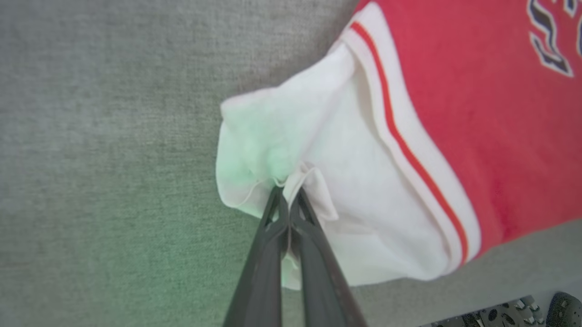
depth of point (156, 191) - 3.9 inches.
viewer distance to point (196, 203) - 4.1 inches.
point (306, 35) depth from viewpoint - 4.0 inches.
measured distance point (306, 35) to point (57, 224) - 5.6 inches.
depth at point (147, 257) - 4.1 inches.
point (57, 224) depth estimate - 3.8 inches.
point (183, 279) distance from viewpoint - 4.3 inches.
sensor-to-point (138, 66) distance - 3.7 inches.
